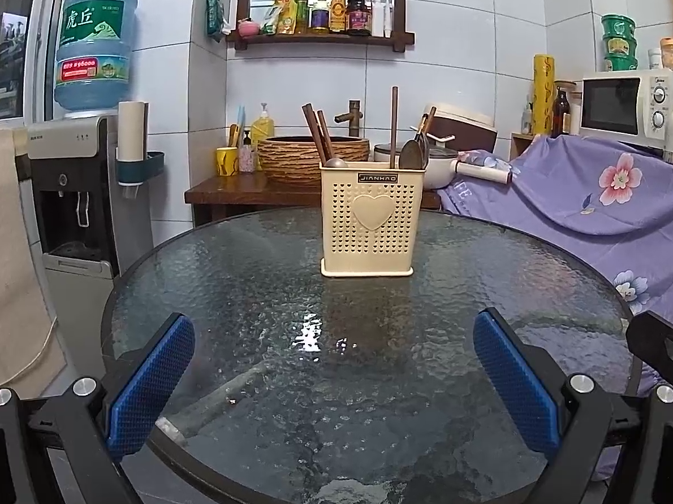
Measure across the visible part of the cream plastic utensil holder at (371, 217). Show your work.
True size ≈ 13.1 cm
Edges: (323, 219), (418, 219)
Apparent size = 418 - 323 = 95 px
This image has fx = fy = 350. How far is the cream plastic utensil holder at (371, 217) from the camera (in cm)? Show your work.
Depth = focal length * true size / apparent size = 350 * 13.1 / 95 = 48.3 cm
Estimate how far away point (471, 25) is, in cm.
130.9
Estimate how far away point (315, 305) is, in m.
0.41
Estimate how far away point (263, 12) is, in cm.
129.0
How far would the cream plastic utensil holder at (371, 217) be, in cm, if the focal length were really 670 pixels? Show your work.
Depth = focal length * true size / apparent size = 670 * 13.1 / 95 = 92.4 cm
